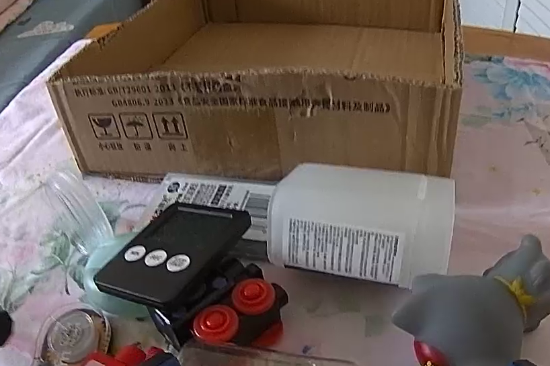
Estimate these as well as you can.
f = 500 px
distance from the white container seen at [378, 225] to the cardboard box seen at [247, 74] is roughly 0.106 m
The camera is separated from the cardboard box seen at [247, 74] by 0.248 m.
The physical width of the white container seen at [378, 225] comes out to 0.084 m.
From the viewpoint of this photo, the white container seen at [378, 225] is 0.226 m away.
